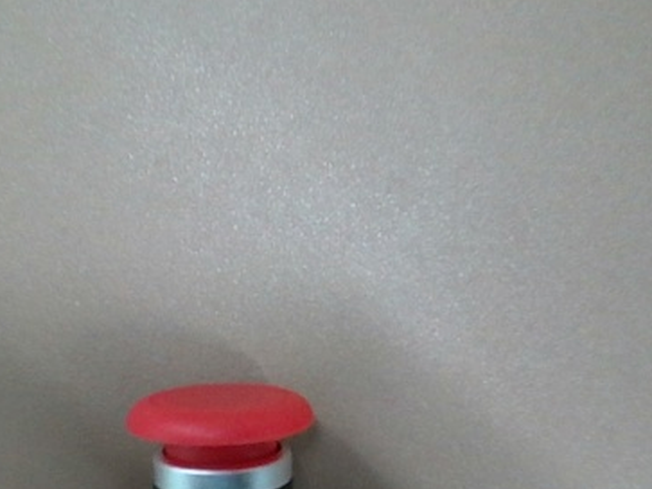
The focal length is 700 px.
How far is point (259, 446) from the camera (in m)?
0.14
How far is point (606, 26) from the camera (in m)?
0.15
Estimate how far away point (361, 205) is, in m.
0.16
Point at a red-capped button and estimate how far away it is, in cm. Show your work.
Position in the image: (234, 425)
Edge pixels: (128, 426), (308, 426)
Span in pixels = 308 − 128 = 180 px
True span ≈ 3.7 cm
Distance = focal length × true span ÷ span in pixels = 700 × 3.7 ÷ 180 = 14.4 cm
